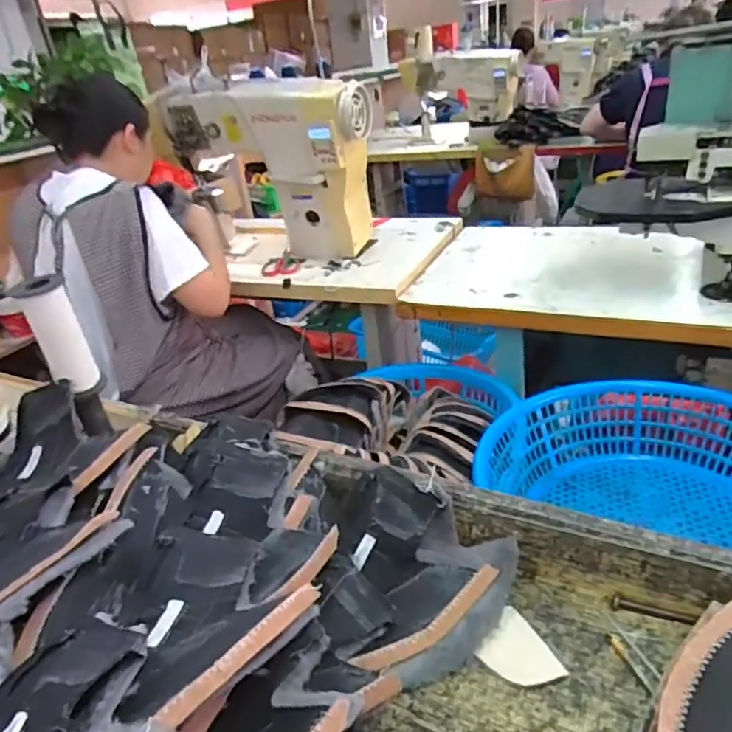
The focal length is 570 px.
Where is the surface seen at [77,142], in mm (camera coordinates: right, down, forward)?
(-587, -454, 1161)

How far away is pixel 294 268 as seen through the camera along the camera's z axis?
146.7cm

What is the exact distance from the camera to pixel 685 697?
1.272ft

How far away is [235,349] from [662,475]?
979mm

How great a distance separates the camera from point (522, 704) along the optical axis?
0.477m

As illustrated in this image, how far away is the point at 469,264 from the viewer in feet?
4.564

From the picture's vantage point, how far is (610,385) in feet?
3.455

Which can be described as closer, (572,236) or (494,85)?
(572,236)

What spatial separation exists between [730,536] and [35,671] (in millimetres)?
902

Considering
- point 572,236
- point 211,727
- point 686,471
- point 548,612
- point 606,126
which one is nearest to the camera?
point 211,727

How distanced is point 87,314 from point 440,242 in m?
0.857

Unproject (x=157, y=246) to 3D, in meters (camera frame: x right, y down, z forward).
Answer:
(-0.423, -0.242, 1.159)

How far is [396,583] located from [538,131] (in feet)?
8.059

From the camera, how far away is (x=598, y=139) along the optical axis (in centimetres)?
241.2

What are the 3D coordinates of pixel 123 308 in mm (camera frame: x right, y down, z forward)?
(-497, -119, 1172)

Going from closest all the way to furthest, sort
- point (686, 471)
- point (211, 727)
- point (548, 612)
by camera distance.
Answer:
point (211, 727)
point (548, 612)
point (686, 471)

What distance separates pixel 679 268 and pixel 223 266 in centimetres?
99.9

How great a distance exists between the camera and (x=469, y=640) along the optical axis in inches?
20.49

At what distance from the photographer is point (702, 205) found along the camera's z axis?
1043 millimetres

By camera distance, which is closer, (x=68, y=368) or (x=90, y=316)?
(x=68, y=368)

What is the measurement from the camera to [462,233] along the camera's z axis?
1.577 meters

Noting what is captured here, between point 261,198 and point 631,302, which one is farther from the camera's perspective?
point 261,198

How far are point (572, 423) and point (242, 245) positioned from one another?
1.027m
